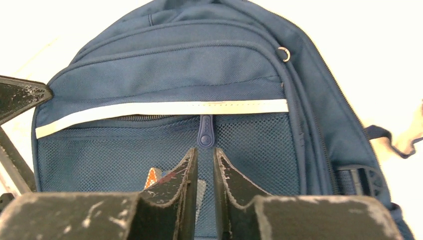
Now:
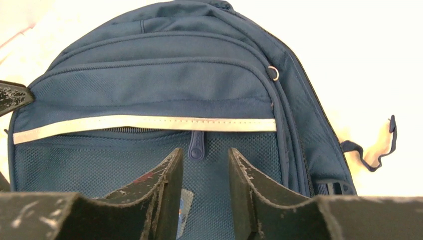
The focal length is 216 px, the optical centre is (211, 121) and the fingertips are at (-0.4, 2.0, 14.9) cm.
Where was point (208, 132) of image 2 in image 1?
[216, 117]
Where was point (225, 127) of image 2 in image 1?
[233, 109]
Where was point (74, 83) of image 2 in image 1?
[86, 77]
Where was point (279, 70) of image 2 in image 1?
[291, 52]
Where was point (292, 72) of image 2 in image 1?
[304, 53]
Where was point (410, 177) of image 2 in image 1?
out of view
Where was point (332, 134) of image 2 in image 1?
[354, 117]
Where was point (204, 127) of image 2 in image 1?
[211, 111]
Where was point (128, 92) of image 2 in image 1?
[137, 81]
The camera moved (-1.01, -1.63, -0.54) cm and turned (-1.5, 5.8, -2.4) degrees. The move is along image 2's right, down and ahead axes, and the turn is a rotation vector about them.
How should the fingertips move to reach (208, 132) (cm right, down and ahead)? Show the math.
Match in image 1: (216, 117)
Lens distortion: small
Corrected for the turn = (216, 117) rotated by (1.5, -5.8, 2.4) degrees = (194, 111)
Parallax in y = 111 - 132 = -21 px
Pixels from centre = 111 - 121 = -10 px
Depth = (focal length × move down - pixels from centre × move ahead) / parallax = (216 × (-1.63) - (-10) × (-0.54)) / (-21) = (-352.08 - 5.4) / (-21) = -357.48 / (-21) = 17.0 cm
Right of the camera = (x - centre x) × depth / focal length = (208 - 211) × 17.0 / 216 = -0.2 cm
Down from the camera = (y - centre y) × depth / focal length = (132 - 121) × 17.0 / 216 = 0.9 cm
Offset = (right, down, depth) - fingertips = (-0.2, 0.9, 17.0) - (-0.4, 2.0, 14.9) = (0.2, -1.1, 2.1) cm
Is that point where the fingertips would close? no
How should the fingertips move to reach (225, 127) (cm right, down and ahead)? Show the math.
Match in image 1: (233, 109)
Lens distortion: small
Corrected for the turn = (233, 109) rotated by (1.5, -5.8, 2.4) degrees = (212, 104)
Parallax in y = 104 - 127 = -23 px
Pixels from centre = 104 - 121 = -17 px
Depth = (focal length × move down - pixels from centre × move ahead) / parallax = (216 × (-1.63) - (-17) × (-0.54)) / (-23) = (-352.08 - 9.18) / (-23) = -361.26 / (-23) = 15.7 cm
Right of the camera = (x - centre x) × depth / focal length = (225 - 211) × 15.7 / 216 = 1.0 cm
Down from the camera = (y - centre y) × depth / focal length = (127 - 121) × 15.7 / 216 = 0.4 cm
Offset = (right, down, depth) - fingertips = (1.0, 0.4, 15.7) - (-0.4, 2.0, 14.9) = (1.4, -1.6, 0.8) cm
Is that point where the fingertips would close? no
